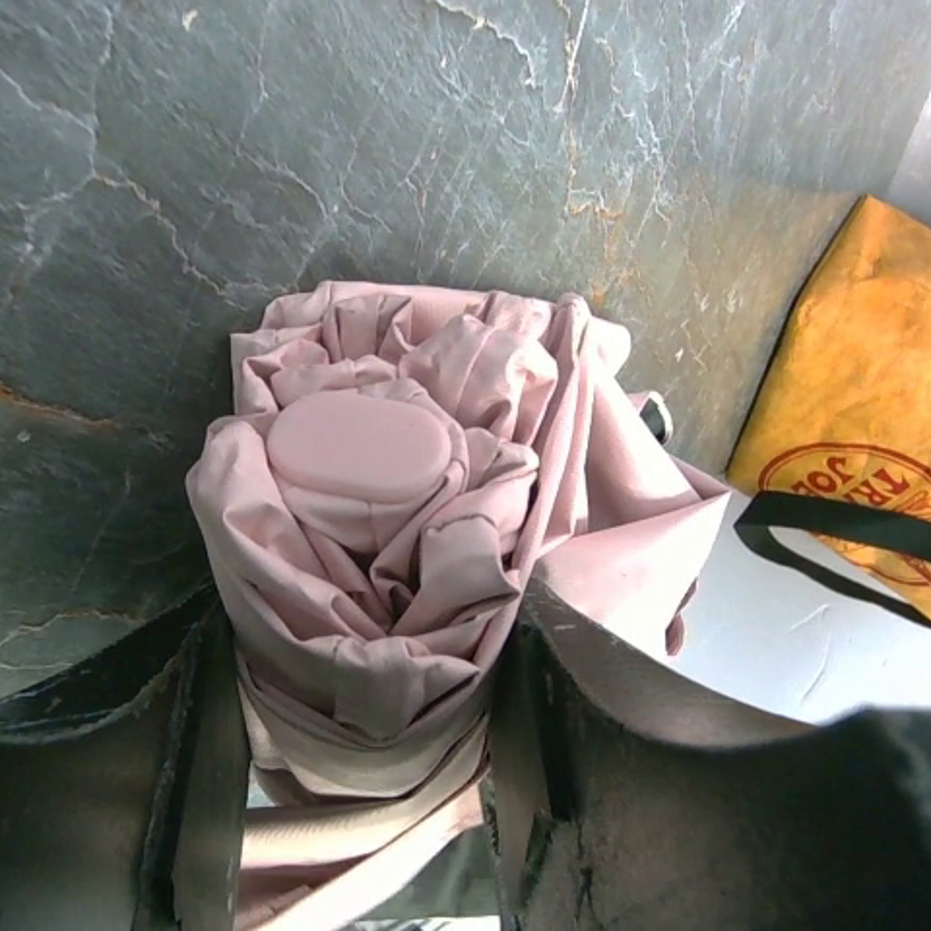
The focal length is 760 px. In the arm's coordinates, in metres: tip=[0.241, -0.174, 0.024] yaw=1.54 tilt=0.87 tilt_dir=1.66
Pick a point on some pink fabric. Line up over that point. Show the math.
Pink fabric: at (429, 441)
Going straight down, the gripper lands at: (298, 518)
Error right in the picture: about -0.009 m, ignoring height (the point only appears right of the landing spot because of the viewpoint)
Error up in the picture: about 0.049 m
Picture right, in the arm's axes = (cos(yaw), sin(yaw)) = (cos(1.54), sin(1.54)) = (0.031, 1.000)
Picture up, in the arm's axes = (-sin(yaw), cos(yaw)) = (-1.000, 0.031)
Move = error right * picture right + error up * picture up = -0.009 * (0.031, 1.000) + 0.049 * (-1.000, 0.031) = (-0.049, -0.007) m
New position = tip + move = (0.241, -0.174) + (-0.049, -0.007) = (0.192, -0.181) m
Length of the move = sqrt((-0.049)^2 + (-0.007)^2) = 0.049 m
Lined up to begin with (within 0.02 m)? 0.049 >= 0.02, so no
